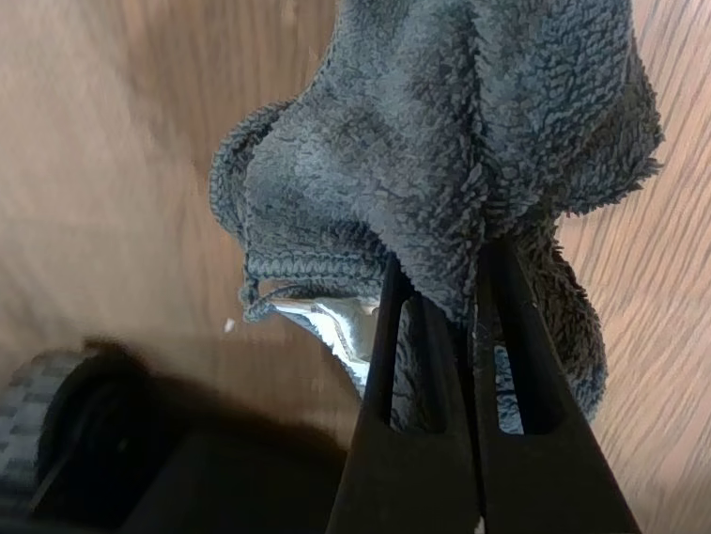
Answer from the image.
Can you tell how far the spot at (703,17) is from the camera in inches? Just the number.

11

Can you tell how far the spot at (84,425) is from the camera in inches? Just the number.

19

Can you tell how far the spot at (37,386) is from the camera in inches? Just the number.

18

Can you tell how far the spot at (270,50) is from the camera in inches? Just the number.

13

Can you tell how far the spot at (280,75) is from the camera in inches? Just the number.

13

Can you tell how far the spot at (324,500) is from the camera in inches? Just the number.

20

